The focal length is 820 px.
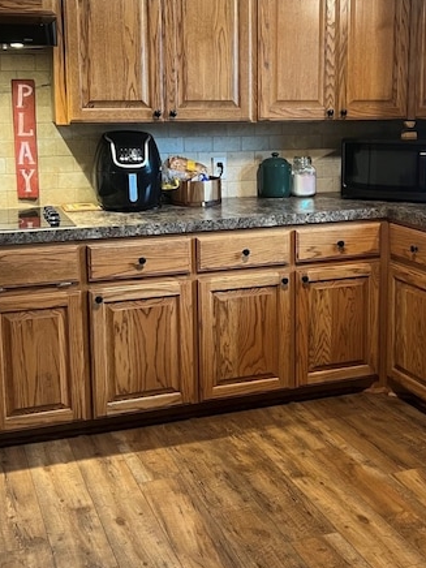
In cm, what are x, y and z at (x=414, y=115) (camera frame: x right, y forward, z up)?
(101, 397, 84)

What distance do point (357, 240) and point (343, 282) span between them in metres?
0.20

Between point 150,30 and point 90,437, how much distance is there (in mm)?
1776

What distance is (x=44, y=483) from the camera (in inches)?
125

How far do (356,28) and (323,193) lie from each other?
866 mm

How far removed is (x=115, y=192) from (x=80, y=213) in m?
0.19

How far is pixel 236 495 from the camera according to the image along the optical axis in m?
2.99

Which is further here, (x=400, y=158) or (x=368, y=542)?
(x=400, y=158)

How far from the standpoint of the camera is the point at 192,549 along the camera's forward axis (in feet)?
8.74

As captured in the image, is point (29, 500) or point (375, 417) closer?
point (29, 500)

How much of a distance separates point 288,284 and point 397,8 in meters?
1.49

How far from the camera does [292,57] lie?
12.4 feet

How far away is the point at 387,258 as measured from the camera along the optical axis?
375 centimetres

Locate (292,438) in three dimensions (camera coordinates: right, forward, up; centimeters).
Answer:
(34, 346, -65)

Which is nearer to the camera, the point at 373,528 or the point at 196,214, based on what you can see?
the point at 373,528

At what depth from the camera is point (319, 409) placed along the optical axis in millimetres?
3758

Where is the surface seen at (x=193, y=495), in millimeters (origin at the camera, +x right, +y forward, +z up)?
(-66, 3005, -758)

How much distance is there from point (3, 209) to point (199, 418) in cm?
131

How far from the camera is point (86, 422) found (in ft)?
11.6

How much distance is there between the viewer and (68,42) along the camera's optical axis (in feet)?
11.4

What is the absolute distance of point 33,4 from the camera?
11.2ft
